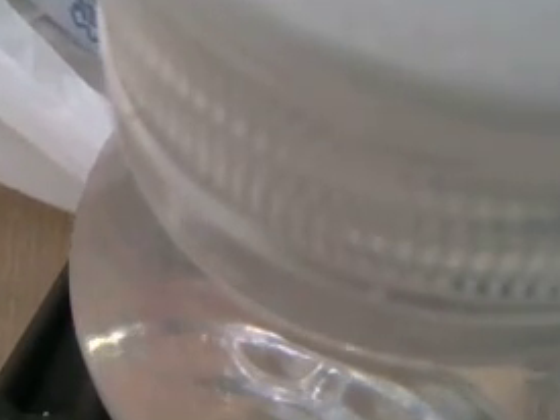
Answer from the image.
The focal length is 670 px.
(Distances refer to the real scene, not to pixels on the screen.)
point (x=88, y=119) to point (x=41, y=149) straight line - 0.024 m
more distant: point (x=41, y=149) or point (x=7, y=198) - point (x=7, y=198)
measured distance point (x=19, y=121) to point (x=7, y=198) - 0.078 m
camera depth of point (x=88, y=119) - 0.192 m
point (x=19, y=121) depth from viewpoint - 0.179 m
